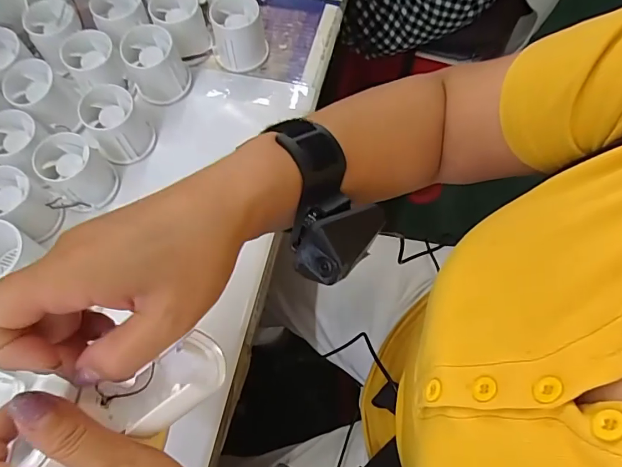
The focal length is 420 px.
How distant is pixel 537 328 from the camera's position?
19.8 cm

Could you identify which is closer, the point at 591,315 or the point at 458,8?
the point at 591,315

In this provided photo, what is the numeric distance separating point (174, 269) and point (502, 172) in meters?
0.246

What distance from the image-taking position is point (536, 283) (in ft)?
0.669

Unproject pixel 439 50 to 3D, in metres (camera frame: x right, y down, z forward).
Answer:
(0.241, -0.335, 0.848)

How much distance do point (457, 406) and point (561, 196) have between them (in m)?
0.118

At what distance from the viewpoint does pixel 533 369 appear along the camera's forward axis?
193 mm

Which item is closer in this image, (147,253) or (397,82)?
(147,253)

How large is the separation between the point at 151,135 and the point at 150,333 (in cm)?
31.5

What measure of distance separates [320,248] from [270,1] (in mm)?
408

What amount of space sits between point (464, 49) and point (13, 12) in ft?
2.301

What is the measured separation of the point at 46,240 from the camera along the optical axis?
1.304ft

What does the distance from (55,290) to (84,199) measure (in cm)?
26.4

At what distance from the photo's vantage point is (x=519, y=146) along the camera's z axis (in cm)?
26.3

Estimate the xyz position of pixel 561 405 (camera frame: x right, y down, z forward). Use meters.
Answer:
(0.107, 0.075, 0.175)

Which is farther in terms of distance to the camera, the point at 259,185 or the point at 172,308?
the point at 259,185

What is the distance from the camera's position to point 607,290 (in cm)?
17.7

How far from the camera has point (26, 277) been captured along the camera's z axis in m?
0.162

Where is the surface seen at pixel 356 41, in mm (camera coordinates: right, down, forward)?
(81, -338, 814)

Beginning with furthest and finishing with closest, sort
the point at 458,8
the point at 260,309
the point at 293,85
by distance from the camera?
the point at 458,8, the point at 293,85, the point at 260,309

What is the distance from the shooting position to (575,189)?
0.210m

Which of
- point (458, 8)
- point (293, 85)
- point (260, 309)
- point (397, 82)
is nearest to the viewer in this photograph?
point (397, 82)

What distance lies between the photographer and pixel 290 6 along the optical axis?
0.528 metres
